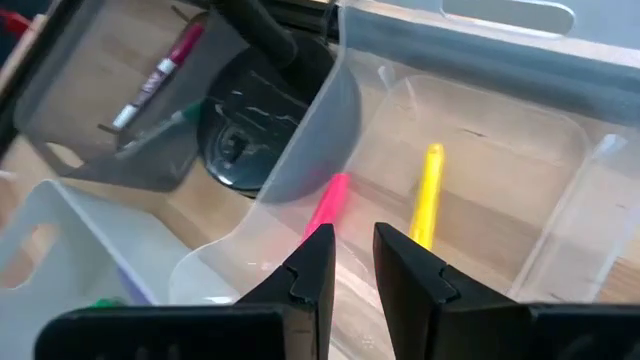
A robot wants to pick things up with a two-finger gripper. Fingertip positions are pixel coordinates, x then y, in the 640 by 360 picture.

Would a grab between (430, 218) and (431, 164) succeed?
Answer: No

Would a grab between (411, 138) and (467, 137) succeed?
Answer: No

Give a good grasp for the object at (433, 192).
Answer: [[403, 187], [460, 193]]

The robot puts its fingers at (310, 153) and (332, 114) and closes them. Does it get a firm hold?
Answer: No

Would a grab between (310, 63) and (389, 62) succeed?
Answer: No

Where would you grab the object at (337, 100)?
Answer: [[298, 103], [378, 105]]

